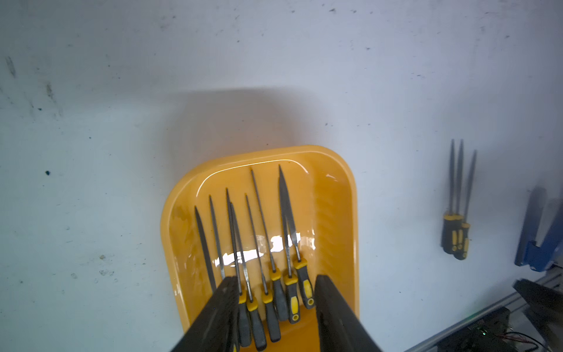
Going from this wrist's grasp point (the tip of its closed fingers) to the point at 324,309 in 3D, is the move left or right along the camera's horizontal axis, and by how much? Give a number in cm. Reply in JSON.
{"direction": "right", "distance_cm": 1.8}

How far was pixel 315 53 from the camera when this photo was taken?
0.219 metres

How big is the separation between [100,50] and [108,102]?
0.039 m

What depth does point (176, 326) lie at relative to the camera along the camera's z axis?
8.88 inches

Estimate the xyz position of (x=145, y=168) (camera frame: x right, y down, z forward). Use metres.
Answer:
(-0.128, -0.004, 0.190)

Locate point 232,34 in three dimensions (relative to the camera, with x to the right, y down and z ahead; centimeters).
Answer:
(-4.4, -12.7, 19.2)

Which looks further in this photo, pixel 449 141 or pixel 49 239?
pixel 449 141

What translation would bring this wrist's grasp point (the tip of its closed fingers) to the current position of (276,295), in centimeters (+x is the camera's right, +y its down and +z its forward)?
(-0.2, 8.5, 13.9)

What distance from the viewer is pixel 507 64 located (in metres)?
0.312

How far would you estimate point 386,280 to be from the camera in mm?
314

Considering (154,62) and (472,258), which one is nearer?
(154,62)

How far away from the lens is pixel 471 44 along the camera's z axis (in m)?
0.283

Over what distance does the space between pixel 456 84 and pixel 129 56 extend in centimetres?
40.8

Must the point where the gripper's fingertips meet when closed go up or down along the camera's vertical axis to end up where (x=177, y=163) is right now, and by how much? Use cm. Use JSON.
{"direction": "up", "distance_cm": 6.0}

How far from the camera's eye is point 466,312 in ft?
1.311

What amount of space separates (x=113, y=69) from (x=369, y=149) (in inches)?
11.21

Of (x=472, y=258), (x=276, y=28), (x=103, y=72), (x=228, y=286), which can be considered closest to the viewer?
(x=228, y=286)

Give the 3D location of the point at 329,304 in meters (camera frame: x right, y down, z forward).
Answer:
(0.019, 0.046, 0.074)

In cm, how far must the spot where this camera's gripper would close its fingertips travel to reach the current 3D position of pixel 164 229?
9.4

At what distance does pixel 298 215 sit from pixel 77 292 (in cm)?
23.3

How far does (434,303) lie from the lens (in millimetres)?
361

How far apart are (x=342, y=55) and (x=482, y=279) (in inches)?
19.62

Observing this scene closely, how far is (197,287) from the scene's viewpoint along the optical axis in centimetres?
19.3

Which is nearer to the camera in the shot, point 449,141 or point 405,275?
point 449,141

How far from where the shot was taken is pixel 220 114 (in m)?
0.201

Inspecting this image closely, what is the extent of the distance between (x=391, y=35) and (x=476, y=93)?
18.2 cm

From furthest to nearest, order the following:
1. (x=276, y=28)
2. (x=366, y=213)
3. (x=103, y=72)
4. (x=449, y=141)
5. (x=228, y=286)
(x=449, y=141), (x=366, y=213), (x=276, y=28), (x=103, y=72), (x=228, y=286)
